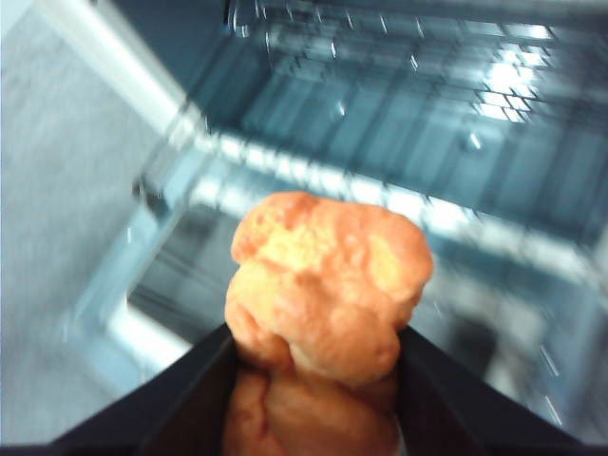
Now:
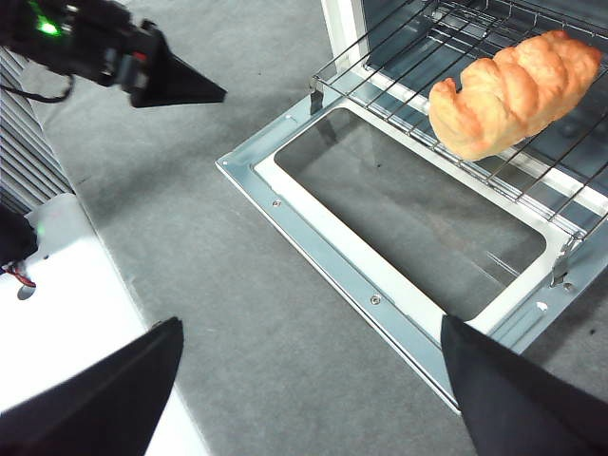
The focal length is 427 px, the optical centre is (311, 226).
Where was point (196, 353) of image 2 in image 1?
out of view
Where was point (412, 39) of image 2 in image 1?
[257, 74]
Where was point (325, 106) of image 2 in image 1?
[173, 208]
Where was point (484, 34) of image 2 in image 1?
[335, 48]
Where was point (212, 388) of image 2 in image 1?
out of view
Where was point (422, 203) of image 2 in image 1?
hidden
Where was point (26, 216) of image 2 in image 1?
out of view
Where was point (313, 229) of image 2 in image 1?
hidden
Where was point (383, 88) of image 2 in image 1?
[238, 162]
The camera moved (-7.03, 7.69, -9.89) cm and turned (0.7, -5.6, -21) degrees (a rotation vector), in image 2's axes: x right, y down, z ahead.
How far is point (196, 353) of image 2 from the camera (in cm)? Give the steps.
Same point in image 1: out of view, so can't triangulate
Depth by eye ≈ 34.6 cm
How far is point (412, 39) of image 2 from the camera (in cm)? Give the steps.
Same point in image 1: (257, 74)
Lens distortion: small
Without the rotation = (257, 74) rotated by (-0.7, 5.6, 21) degrees = (355, 78)
Disparity in x = 355 − 412 = -57 px
Pixels from centre = 355 − 311 = 44 px
Depth = (focal length × move right − pixels from centre × move ahead) / disparity = (427 × (-7.03) − 44 × (-9.89)) / (-57) = (-3001.81 − (-435.16)) / (-57) = -2566.65 / (-57) = 45.0 cm
